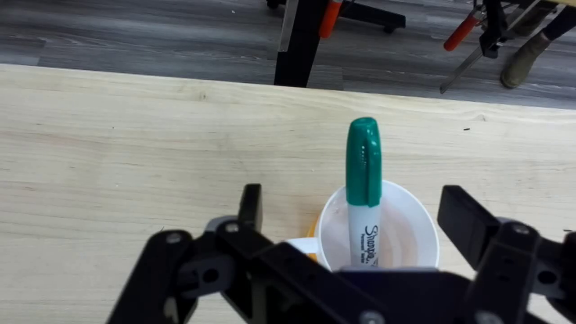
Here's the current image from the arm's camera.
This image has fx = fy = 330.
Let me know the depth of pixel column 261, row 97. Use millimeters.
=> 316
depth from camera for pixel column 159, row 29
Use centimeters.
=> 141.3
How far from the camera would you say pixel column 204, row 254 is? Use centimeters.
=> 11.0
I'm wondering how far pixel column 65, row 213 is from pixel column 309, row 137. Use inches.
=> 8.1
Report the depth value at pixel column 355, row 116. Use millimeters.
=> 321
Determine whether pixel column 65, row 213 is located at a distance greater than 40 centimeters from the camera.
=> No.
